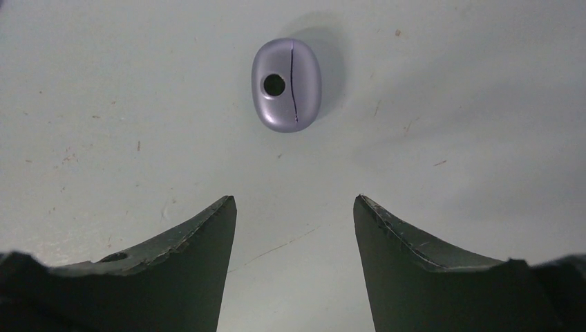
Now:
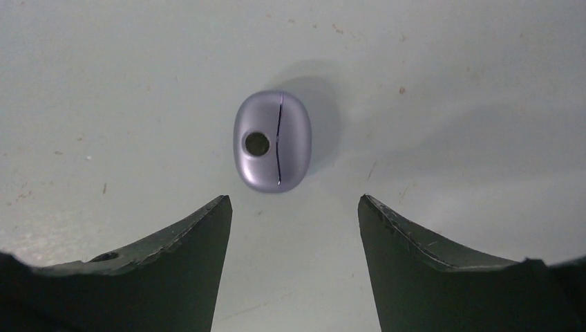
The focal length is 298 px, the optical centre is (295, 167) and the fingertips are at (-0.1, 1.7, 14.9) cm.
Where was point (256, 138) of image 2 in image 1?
[273, 79]
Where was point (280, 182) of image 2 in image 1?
[297, 119]
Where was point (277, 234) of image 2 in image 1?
[296, 173]
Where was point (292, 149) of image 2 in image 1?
[304, 92]
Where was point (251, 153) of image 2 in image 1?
[269, 94]
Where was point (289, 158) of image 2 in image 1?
[303, 100]
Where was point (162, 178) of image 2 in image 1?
[189, 131]
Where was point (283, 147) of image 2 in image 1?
[296, 89]
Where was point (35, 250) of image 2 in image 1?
[81, 208]
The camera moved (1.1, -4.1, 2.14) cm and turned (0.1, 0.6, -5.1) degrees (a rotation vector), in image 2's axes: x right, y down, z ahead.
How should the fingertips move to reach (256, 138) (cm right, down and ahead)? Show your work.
In image 1: (273, 79)
Lens distortion: small
Without the rotation = (273, 79) rotated by (-0.1, -0.6, 5.1) degrees = (278, 78)
Disparity in y = 78 - 138 = -60 px
Pixels from centre = 78 - 167 = -89 px
Depth = (focal length * move down - pixels from centre * move ahead) / disparity = (298 * (-4.1) - (-89) * 2.14) / (-60) = (-1221.8 - (-190.46)) / (-60) = -1031.34 / (-60) = 17.2 cm
Right of the camera = (x - centre x) * depth / focal length = (256 - 295) * 17.2 / 298 = -2.3 cm
Down from the camera = (y - centre y) * depth / focal length = (138 - 167) * 17.2 / 298 = -1.7 cm
Offset = (right, down, depth) - fingertips = (-2.3, -1.7, 17.2) - (-0.1, 1.7, 14.9) = (-2.2, -3.4, 2.3) cm
Would closing now pinch that exact spot? no
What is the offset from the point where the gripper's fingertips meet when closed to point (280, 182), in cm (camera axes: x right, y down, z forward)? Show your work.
In image 1: (297, 119)
Lens distortion: small
Without the rotation = (297, 119) rotated by (-0.1, -0.6, 5.1) degrees = (298, 120)
Disparity in y = 120 - 182 = -62 px
Pixels from centre = 120 - 167 = -47 px
Depth = (focal length * move down - pixels from centre * move ahead) / disparity = (298 * (-4.1) - (-47) * 2.14) / (-62) = (-1221.8 - (-100.58)) / (-62) = -1121.22 / (-62) = 18.1 cm
Right of the camera = (x - centre x) * depth / focal length = (280 - 295) * 18.1 / 298 = -0.9 cm
Down from the camera = (y - centre y) * depth / focal length = (182 - 167) * 18.1 / 298 = 0.9 cm
Offset = (right, down, depth) - fingertips = (-0.9, 0.9, 18.1) - (-0.1, 1.7, 14.9) = (-0.8, -0.8, 3.2) cm
Would closing now pinch that exact spot? no
